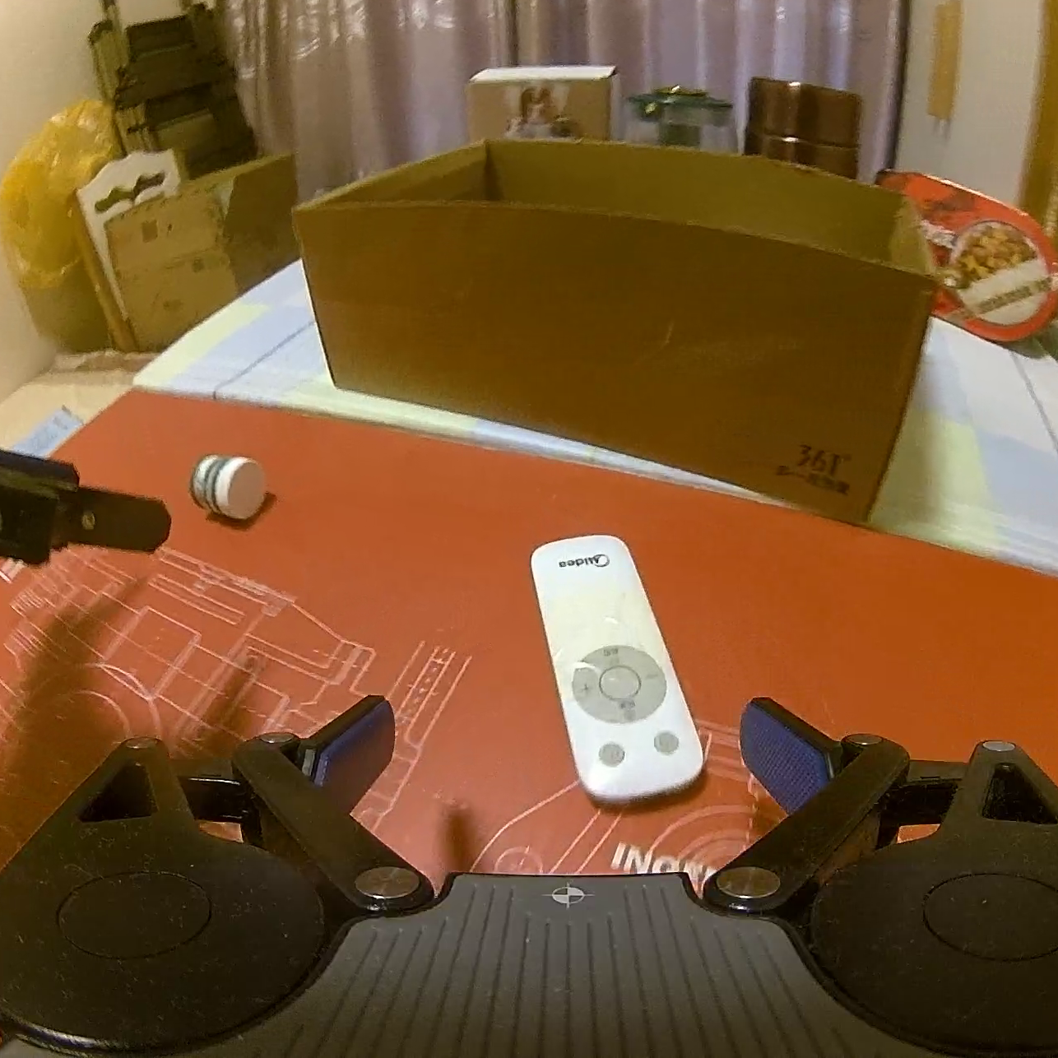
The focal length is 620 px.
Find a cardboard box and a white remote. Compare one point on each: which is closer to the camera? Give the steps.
Cardboard box: pixel (721, 317), depth: about 23.8 cm
White remote: pixel (634, 740), depth: about 19.1 cm
Comparison: 19.1 < 23.8
Answer: white remote
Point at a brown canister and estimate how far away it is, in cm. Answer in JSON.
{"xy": [795, 120], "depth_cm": 40.8}
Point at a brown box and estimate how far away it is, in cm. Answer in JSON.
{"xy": [187, 253], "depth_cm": 94.9}
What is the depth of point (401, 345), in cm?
32.9
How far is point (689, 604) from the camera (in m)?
0.25
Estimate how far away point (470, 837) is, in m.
0.18
